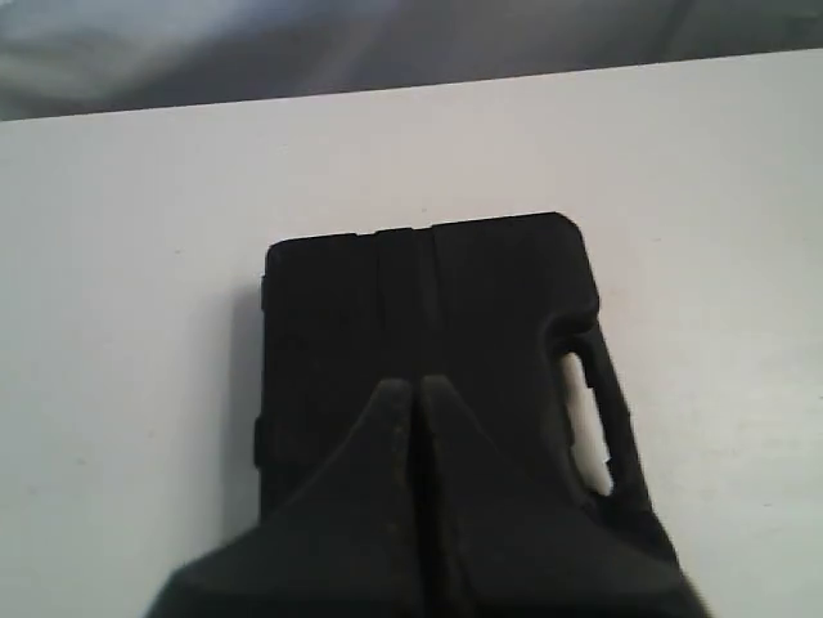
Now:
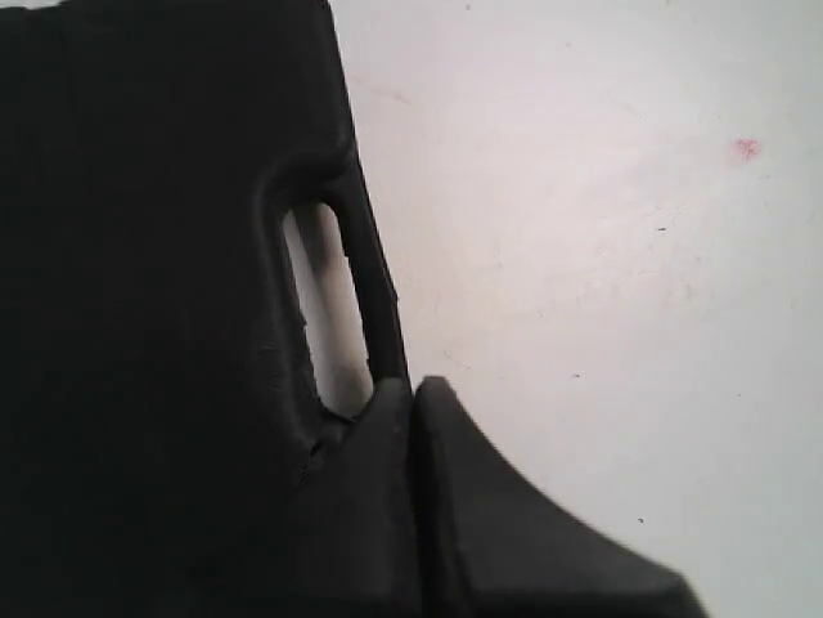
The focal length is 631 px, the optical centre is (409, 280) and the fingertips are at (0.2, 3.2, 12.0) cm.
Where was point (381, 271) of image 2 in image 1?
[618, 393]
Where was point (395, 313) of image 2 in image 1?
[629, 424]
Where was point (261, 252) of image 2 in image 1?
[544, 369]
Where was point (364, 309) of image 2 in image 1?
[606, 422]
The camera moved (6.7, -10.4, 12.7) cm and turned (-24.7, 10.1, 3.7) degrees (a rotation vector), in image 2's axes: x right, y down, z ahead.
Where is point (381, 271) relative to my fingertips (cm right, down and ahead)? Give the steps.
Match in image 1: (618, 393)
Lens distortion: small
Without the rotation = (618, 393) rotated by (24.7, -10.1, -3.7) degrees = (500, 107)
Shift in y = 107 − 271 = -164 px
Pixels from centre = 107 − 280 = -173 px
Depth = (focal length × move down − pixels from centre × move ahead) / shift = (631 × (-10.4) − (-173) × 12.7) / (-164) = (-6562.4 − (-2197.1)) / (-164) = -4365.3 / (-164) = 26.6 cm
Right of the camera = (x − centre x) × depth / focal length = (381 − 409) × 26.6 / 631 = -1.2 cm
Down from the camera = (y − centre y) × depth / focal length = (271 − 280) × 26.6 / 631 = -0.4 cm
From the fingertips = (right, down, depth) − fingertips = (-1.2, -0.4, 26.6) − (0.2, 3.2, 12.0) = (-1.4, -3.6, 14.6) cm
Between the fingers? no
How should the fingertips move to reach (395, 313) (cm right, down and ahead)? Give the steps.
Match in image 1: (629, 424)
Lens distortion: small
Without the rotation = (629, 424) rotated by (24.7, -10.1, -3.7) degrees = (509, 136)
Shift in y = 136 − 313 = -177 px
Pixels from centre = 136 − 280 = -144 px
Depth = (focal length × move down − pixels from centre × move ahead) / shift = (631 × (-10.4) − (-144) × 12.7) / (-177) = (-6562.4 − (-1828.8)) / (-177) = -4733.6 / (-177) = 26.7 cm
Right of the camera = (x − centre x) × depth / focal length = (395 − 409) × 26.7 / 631 = -0.6 cm
Down from the camera = (y − centre y) × depth / focal length = (313 − 280) × 26.7 / 631 = 1.4 cm
From the fingertips = (right, down, depth) − fingertips = (-0.6, 1.4, 26.7) − (0.2, 3.2, 12.0) = (-0.8, -1.8, 14.7) cm
Between the fingers? no
